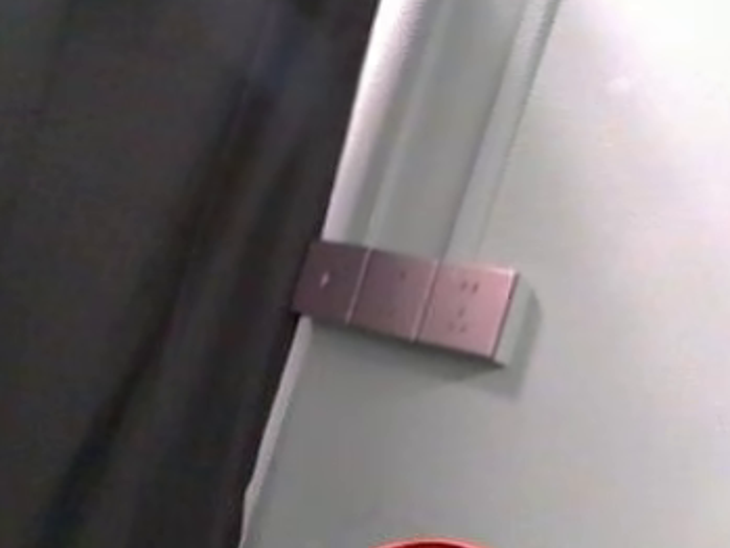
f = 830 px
Could you estimate how far the spot at pixel x=515, y=503 is from the camera (mm)? Leave out the unit. 747
The spot at pixel x=72, y=170: less than 2000 millimeters from camera? Yep
So how far away from us is the spot at pixel x=13, y=80 in this picture (mm)? Leave out the unit. 764
For the log: distance between the spot at pixel x=461, y=224 and the spot at pixel x=377, y=277 (mm)? Leave out the unit. 104
Please tell me the depth of the spot at pixel x=461, y=224 as seen from the camera. Give it in mm. Leave out the unit. 873
How far is the spot at pixel x=599, y=40 from where the picture was taken (mm)? Leave out the unit. 848
What's the z-distance of the spot at pixel x=377, y=277 from the camera (mm)? Leave out the unit. 862
How far away does the spot at pixel x=590, y=421 sit from the point where this was shot (mm)? Leave out the unit. 731
